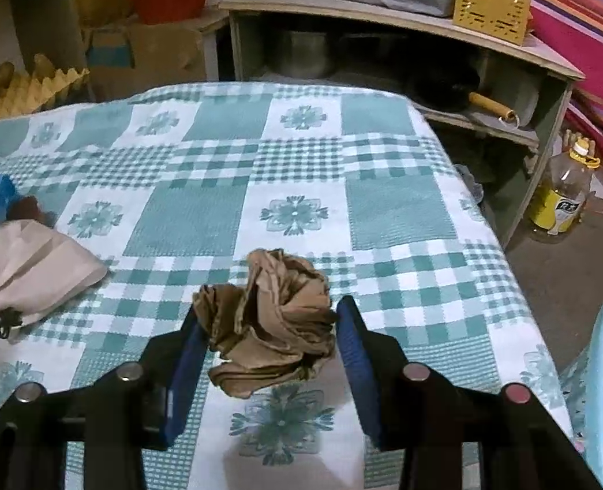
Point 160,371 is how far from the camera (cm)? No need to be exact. 8
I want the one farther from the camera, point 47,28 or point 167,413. point 47,28
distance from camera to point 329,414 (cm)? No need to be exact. 16
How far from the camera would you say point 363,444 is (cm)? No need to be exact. 15
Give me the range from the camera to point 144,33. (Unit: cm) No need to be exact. 58
